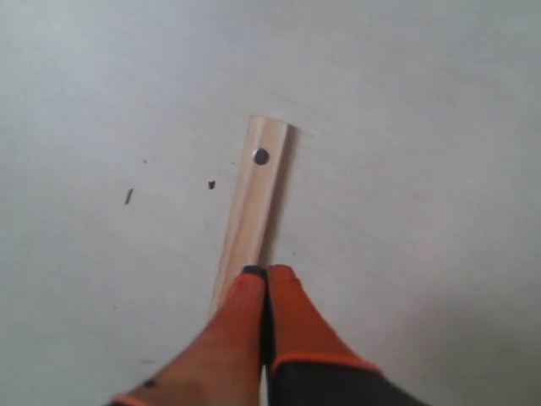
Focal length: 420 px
The depth of the surface at (x=63, y=30) minus the depth of the surface at (x=288, y=349) comes out to 12 cm.
The distance of the surface at (x=13, y=178) from the surface at (x=288, y=349) is about 18 cm.
Judging by eye, the surface at (x=13, y=178) is 20 cm from the camera.
The camera is separated from the surface at (x=49, y=30) by 20 cm.
